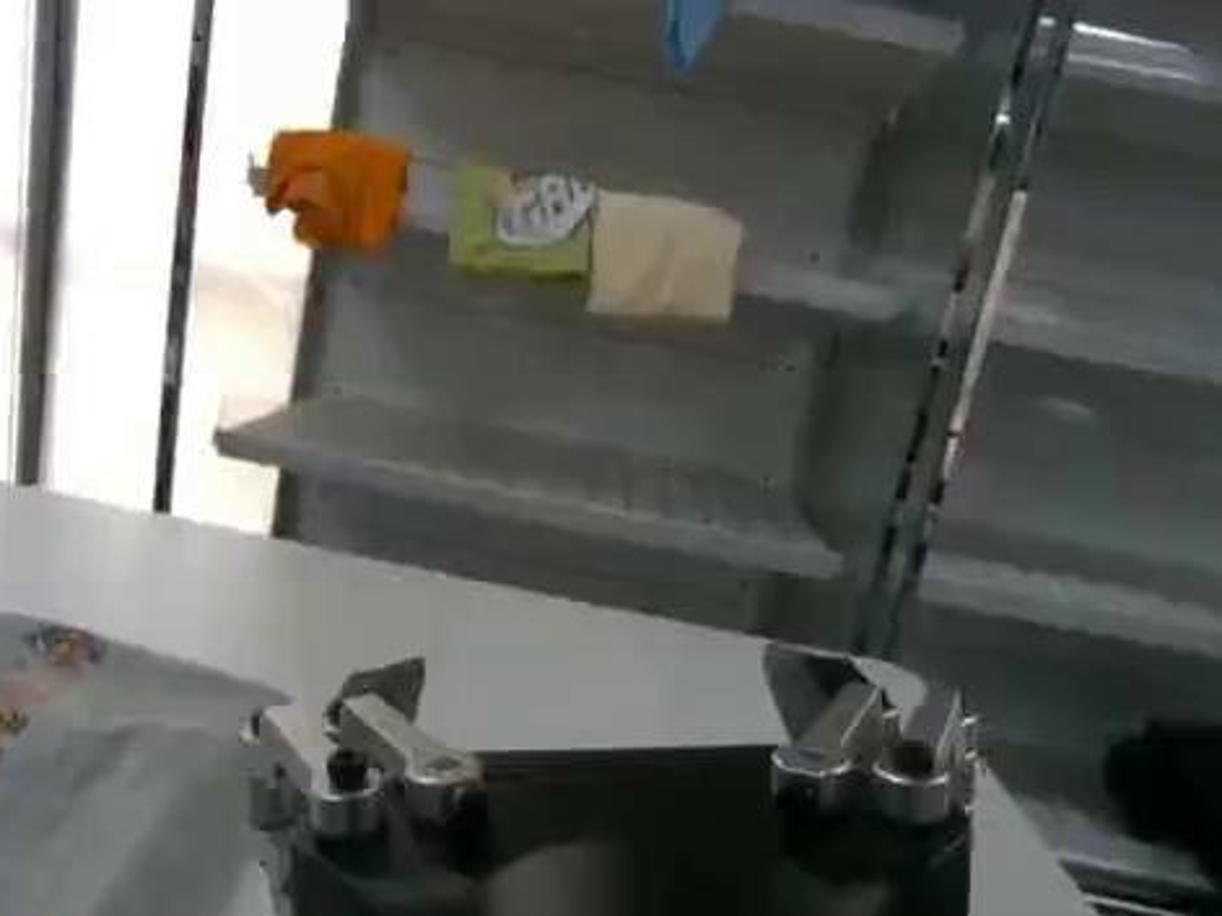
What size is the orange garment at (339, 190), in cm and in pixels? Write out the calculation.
Real size ≈ 18.0 cm
Endpoints: (269, 184), (400, 196)
Size in pixels = √((400 − 269)² + (196 − 184)²) = 132 px
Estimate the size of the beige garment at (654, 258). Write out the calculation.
Real size ≈ 18.7 cm
Endpoints: (593, 251), (734, 268)
Size in pixels = √((734 − 593)² + (268 − 251)²) = 142 px
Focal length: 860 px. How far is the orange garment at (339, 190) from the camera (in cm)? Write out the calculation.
Distance from the camera = focal length × real size / size in pixels = 860 × 18.0 / 132 = 117.3 cm
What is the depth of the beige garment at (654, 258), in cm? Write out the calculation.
Distance from the camera = focal length × real size / size in pixels = 860 × 18.7 / 142 = 113.3 cm
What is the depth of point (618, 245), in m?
1.12
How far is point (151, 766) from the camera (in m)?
0.37
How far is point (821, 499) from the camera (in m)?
1.48
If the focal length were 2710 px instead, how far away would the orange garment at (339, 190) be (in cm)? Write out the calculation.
Distance from the camera = focal length × real size / size in pixels = 2710 × 18.0 / 132 = 369.5 cm
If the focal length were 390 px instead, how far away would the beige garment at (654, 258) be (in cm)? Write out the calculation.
Distance from the camera = focal length × real size / size in pixels = 390 × 18.7 / 142 = 51.4 cm
